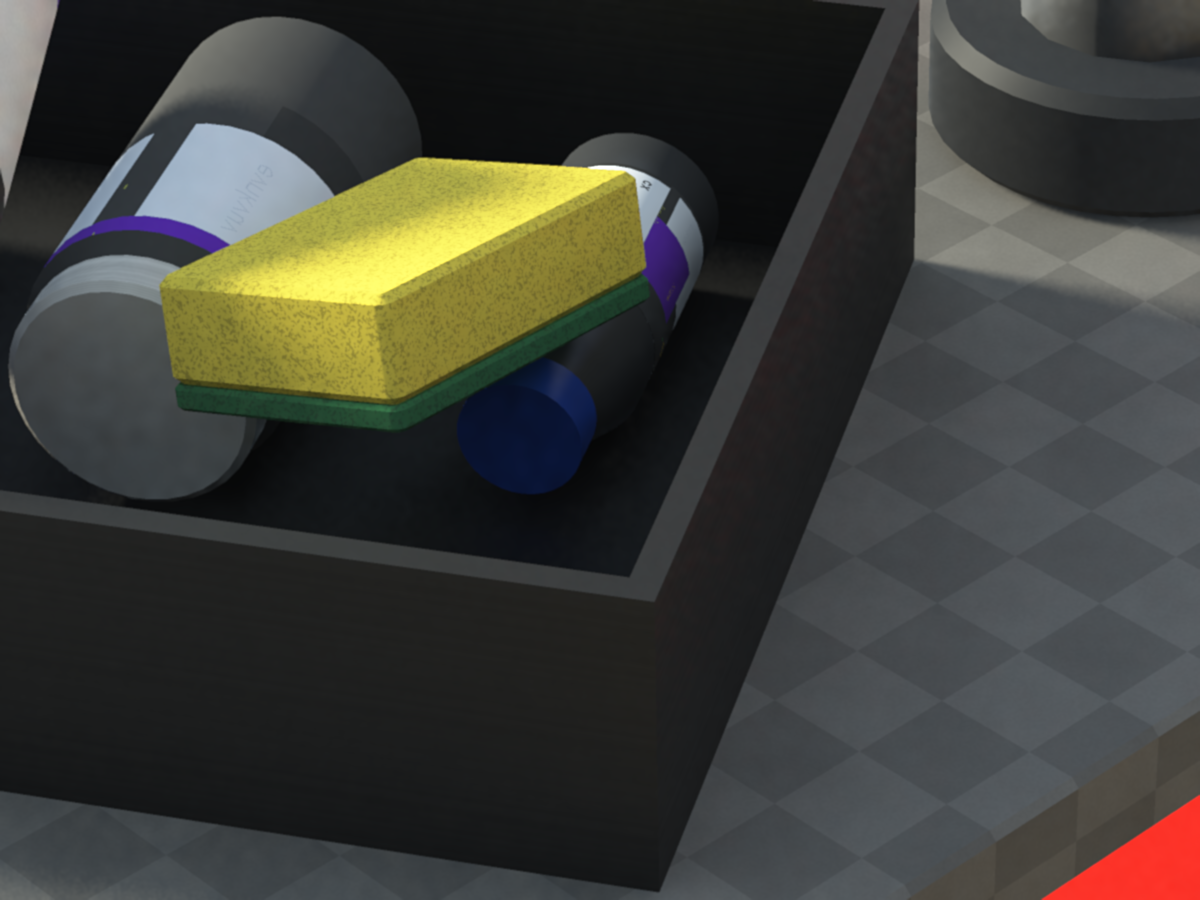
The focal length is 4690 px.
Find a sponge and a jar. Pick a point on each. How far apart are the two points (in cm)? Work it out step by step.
Sponge: pixel (405, 293), depth ≈ 100.1 cm
Jar: pixel (174, 207), depth ≈ 108.5 cm
Offset in the image plane ≈ 6.1 cm
Depth offset = 108.5 − 100.1 = 8.4 cm
Distance = √(offset in the image plane² + depth offset²) = √(6.1² + 8.4²) = 10.4 cm
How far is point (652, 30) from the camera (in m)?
1.165
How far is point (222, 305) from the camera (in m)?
1.021
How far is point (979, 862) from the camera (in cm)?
99.6
